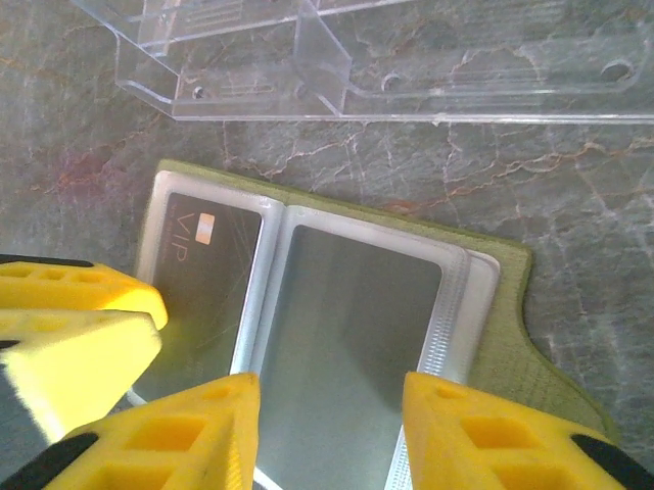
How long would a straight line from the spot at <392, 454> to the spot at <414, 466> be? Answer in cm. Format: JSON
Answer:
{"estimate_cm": 4.1}
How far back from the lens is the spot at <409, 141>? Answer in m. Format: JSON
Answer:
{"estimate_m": 0.129}
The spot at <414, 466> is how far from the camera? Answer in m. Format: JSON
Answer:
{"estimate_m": 0.084}
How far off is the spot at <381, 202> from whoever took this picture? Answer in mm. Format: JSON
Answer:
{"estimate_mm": 133}
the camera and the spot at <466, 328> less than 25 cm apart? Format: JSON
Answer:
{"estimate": true}
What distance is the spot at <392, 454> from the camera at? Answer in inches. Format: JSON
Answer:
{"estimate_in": 4.8}
